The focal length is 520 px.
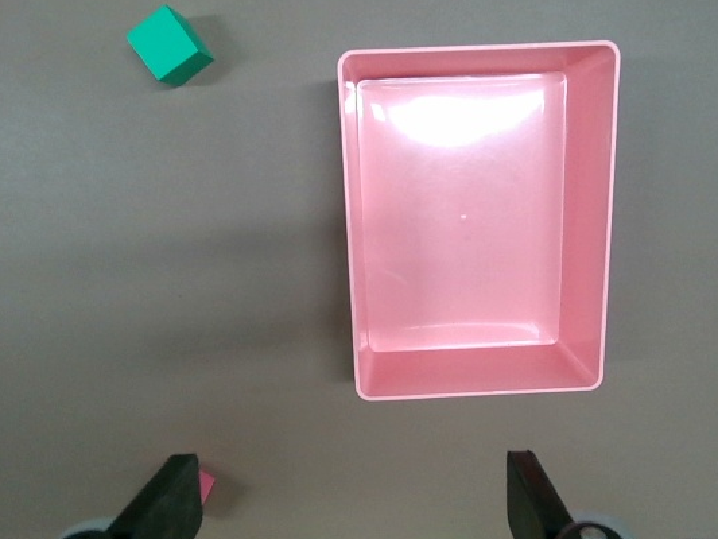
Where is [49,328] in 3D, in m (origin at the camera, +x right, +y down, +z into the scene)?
(-0.356, 0.067, 0.615)

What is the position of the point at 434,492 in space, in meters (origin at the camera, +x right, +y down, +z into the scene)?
(0.095, 0.279, 0.646)

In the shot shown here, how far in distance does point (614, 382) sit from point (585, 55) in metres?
0.369

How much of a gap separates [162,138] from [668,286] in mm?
581

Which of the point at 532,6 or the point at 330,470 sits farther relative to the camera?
the point at 330,470

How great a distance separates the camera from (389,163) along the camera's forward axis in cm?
55.4

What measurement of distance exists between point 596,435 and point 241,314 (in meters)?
0.449

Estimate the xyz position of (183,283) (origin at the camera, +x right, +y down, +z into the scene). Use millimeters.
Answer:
(-196, 16, 596)

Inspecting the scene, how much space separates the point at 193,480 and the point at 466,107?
0.476 metres

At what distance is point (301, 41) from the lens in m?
0.530

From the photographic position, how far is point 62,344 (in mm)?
619

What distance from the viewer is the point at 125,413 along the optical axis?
0.637 meters

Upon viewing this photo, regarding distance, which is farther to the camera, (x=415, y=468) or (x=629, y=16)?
(x=415, y=468)

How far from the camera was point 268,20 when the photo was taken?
20.76 inches

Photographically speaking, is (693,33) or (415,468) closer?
(693,33)

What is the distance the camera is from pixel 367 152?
552 millimetres

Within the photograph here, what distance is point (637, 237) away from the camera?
22.04 inches

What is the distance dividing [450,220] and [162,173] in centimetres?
31.4

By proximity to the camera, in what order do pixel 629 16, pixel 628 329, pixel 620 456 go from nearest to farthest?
pixel 629 16
pixel 628 329
pixel 620 456

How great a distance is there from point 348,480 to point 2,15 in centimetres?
62.9

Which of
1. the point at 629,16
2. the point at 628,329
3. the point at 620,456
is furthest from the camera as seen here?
the point at 620,456

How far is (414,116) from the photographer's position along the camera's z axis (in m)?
0.540

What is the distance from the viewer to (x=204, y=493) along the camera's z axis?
2.069 ft
